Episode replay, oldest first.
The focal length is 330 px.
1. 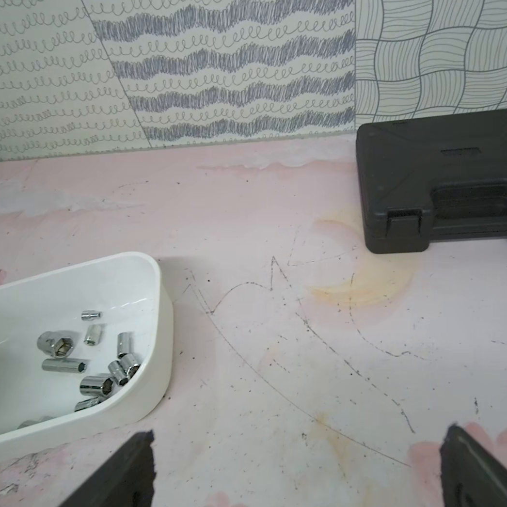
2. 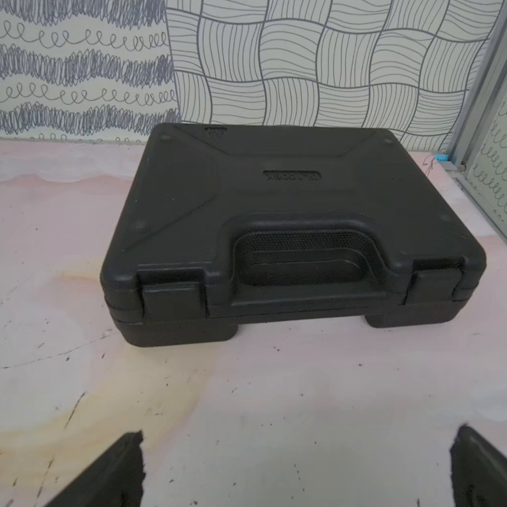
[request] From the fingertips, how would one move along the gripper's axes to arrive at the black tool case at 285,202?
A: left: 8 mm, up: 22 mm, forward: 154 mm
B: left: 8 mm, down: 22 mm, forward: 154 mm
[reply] A
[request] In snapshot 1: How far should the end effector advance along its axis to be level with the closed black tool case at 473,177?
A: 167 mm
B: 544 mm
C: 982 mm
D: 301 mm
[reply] D
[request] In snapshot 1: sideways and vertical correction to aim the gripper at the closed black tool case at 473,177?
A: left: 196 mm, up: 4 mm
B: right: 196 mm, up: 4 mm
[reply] B
